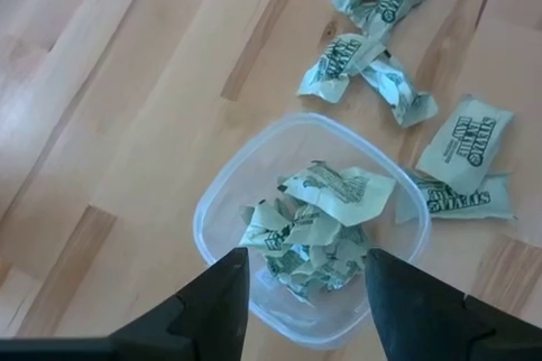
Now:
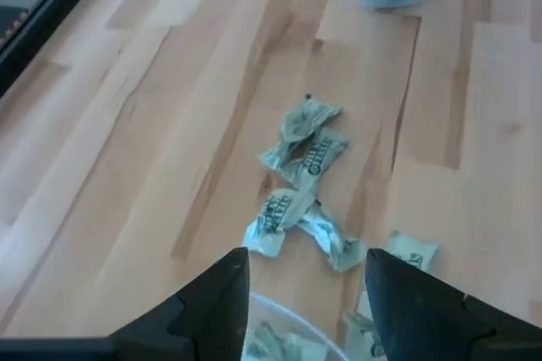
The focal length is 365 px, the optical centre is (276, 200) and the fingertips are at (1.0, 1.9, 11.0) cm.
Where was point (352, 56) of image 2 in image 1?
out of view
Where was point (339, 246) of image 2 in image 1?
[408, 96]
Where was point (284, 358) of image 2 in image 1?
[345, 189]
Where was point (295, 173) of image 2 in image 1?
[366, 18]
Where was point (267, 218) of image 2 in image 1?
[331, 61]
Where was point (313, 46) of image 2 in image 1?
out of view
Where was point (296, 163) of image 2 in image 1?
[369, 6]
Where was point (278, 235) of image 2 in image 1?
[341, 82]
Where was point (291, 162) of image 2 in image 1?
[363, 4]
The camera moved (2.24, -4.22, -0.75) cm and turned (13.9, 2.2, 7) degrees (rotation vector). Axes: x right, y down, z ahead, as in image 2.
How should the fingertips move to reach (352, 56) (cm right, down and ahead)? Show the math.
Match in image 1: out of view, so can't triangulate
Depth by eye ≈ 30.8 cm
Right of the camera = (x - centre x) × depth / focal length = (352 - 276) × 30.8 / 365 = 6.4 cm
Down from the camera = (y - centre y) × depth / focal length = (56 - 200) × 30.8 / 365 = -12.2 cm
Offset = (right, down, depth) - fingertips = (6.4, -12.2, 30.8) - (1.0, 1.9, 11.0) = (5.4, -14.1, 19.8) cm
Between the fingers? no
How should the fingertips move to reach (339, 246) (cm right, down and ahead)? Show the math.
Match in image 1: (408, 96)
Lens distortion: small
Without the rotation = (408, 96) rotated by (-13.9, -2.2, -7) degrees = (380, 174)
Disparity in y = 174 - 246 = -72 px
Pixels from centre = 174 - 200 = -26 px
Depth = (focal length × move down - pixels from centre × move ahead) / disparity = (365 × (-4.22) - (-26) × (-0.75)) / (-72) = (-1540.3 - 19.5) / (-72) = -1559.8 / (-72) = 21.7 cm
Right of the camera = (x - centre x) × depth / focal length = (339 - 276) × 21.7 / 365 = 3.7 cm
Down from the camera = (y - centre y) × depth / focal length = (246 - 200) × 21.7 / 365 = 2.7 cm
Offset = (right, down, depth) - fingertips = (3.7, 2.7, 21.7) - (1.0, 1.9, 11.0) = (2.7, 0.8, 10.7) cm
Between the fingers? no
